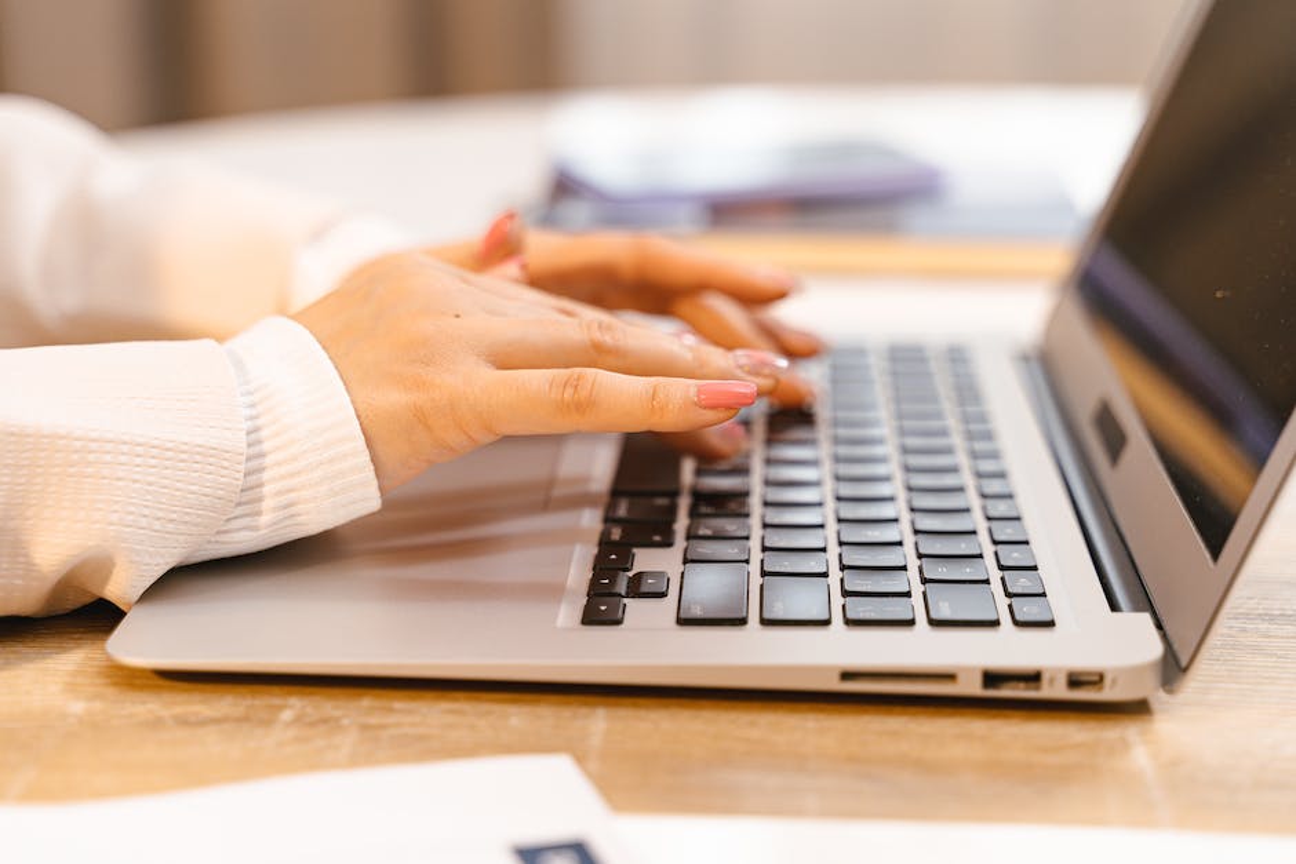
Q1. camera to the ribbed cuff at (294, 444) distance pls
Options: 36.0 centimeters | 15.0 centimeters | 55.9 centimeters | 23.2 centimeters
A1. 55.9 centimeters

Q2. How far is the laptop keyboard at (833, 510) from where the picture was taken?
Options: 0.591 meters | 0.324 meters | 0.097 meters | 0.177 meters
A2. 0.591 meters

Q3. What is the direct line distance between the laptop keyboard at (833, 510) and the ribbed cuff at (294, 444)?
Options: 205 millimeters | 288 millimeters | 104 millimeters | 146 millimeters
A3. 146 millimeters

